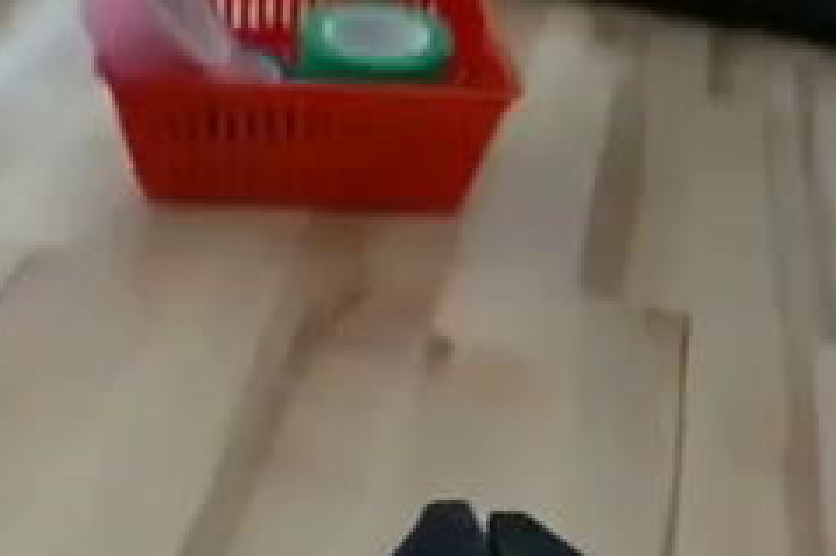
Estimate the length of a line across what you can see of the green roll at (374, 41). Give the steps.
Actual span ≈ 6.2 cm
Edge pixels: (299, 41), (452, 41)
Apparent span = 452 - 299 = 153 px
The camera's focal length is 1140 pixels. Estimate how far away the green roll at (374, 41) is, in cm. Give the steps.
Distance from the camera = focal length · actual span / apparent span = 1140 · 6.2 / 153 = 46.2 cm
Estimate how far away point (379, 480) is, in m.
0.337
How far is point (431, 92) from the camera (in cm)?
41.6
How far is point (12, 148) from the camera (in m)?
0.466
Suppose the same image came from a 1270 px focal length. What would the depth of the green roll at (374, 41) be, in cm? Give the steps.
Distance from the camera = focal length · actual span / apparent span = 1270 · 6.2 / 153 = 51.5 cm
